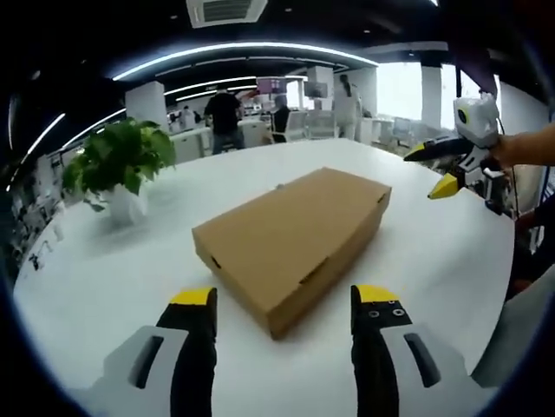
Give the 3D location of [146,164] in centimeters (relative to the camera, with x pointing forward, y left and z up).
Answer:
(37.4, 36.2, 11.1)

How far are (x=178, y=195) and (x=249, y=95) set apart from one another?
6098mm

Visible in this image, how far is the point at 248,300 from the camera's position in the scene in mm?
144

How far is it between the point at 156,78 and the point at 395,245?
245.96 inches

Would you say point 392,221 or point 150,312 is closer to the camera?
point 150,312

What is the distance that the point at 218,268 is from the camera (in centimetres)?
18.2

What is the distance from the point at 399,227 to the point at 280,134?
252.2 cm

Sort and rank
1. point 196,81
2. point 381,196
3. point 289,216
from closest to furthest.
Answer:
point 289,216
point 381,196
point 196,81

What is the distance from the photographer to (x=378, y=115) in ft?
14.602

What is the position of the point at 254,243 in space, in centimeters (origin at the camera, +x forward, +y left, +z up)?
(19.2, 3.2, -3.9)

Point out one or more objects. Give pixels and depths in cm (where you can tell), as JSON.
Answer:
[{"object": "closed brown cardboard shoe box", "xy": [290, 236], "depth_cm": 19.9}, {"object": "potted green plant", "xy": [117, 169]}, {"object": "white table", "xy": [104, 278]}]

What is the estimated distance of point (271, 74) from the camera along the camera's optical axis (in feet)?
17.778

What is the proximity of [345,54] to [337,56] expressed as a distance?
1.989ft

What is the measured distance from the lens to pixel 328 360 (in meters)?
0.146

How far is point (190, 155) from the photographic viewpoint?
2.688 m

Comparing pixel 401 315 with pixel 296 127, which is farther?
pixel 296 127

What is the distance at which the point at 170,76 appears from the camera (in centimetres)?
367.5

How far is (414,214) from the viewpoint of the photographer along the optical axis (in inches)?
14.44
